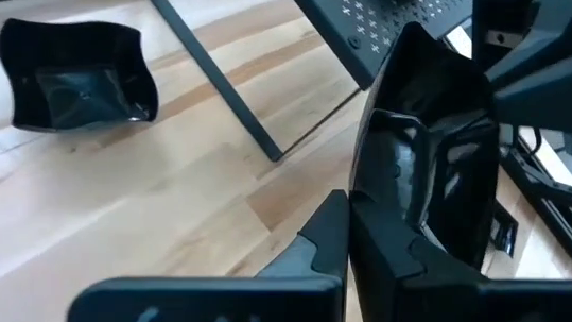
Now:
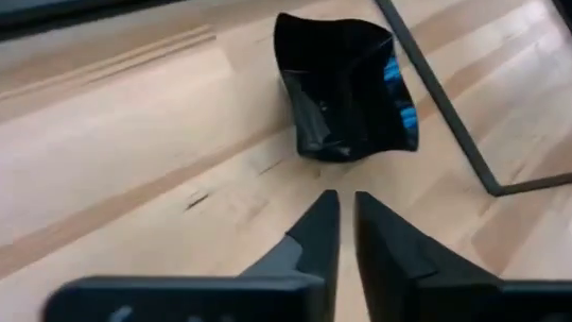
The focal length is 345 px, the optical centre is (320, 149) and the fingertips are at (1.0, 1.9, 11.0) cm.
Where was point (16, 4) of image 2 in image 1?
out of view
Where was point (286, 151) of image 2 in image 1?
[32, 132]
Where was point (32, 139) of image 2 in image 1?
out of view
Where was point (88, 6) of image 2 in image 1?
out of view
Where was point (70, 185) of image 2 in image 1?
out of view
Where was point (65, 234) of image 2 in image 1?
out of view
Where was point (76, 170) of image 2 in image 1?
out of view
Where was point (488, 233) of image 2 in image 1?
[266, 193]
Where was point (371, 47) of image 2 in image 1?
[119, 43]
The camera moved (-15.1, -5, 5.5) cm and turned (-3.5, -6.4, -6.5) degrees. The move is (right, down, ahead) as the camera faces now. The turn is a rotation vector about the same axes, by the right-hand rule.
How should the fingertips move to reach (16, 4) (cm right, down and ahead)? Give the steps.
In image 1: out of view, so can't triangulate
Depth ≈ 15.5 cm
Right of the camera ≈ -13.9 cm
Down from the camera ≈ -6.6 cm
From the fingertips = (right, down, depth) - fingertips = (-13.9, -6.6, 15.5) - (1.0, 1.9, 11.0) = (-14.9, -8.5, 4.5) cm
If I closed now, would that point be between the fingertips? no
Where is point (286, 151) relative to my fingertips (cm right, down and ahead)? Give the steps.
In image 1: (32, 132)
Lens distortion: small
Corrected for the turn = (32, 132) rotated by (3.5, 6.4, 6.5) degrees = (95, 85)
Shift in x = 95 - 286 = -191 px
Pixels from centre = 95 - 320 = -225 px
Depth = (focal length · move right - pixels from centre · move ahead) / shift = (345 · (-15.1) - (-225) · 5.5) / (-191) = (-5209.5 - (-1237.5)) / (-191) = -3972 / (-191) = 20.8 cm
Right of the camera = (x - centre x) · depth / focal length = (286 - 320) · 20.8 / 345 = -2.0 cm
Down from the camera = (y - centre y) · depth / focal length = (151 - 149) · 20.8 / 345 = 0.1 cm
From the fingertips = (right, down, depth) - fingertips = (-2.0, 0.1, 20.8) - (1.0, 1.9, 11.0) = (-3.0, -1.8, 9.8) cm
If I closed now, would that point be between the fingertips? no
